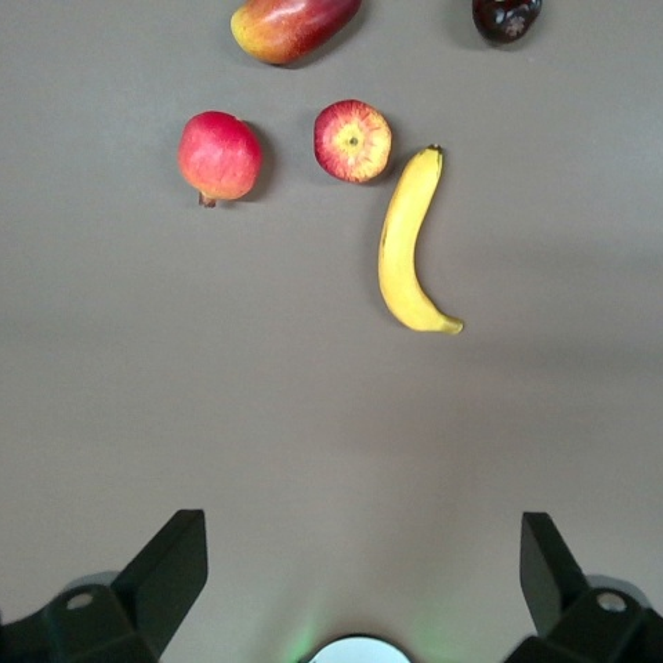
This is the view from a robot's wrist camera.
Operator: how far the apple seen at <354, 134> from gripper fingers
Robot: 395 millimeters, roughly.
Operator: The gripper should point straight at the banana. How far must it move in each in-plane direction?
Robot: Move 20 millimeters right and 66 millimeters up to align with the banana.
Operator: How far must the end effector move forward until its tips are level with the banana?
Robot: The banana is 385 millimeters ahead.
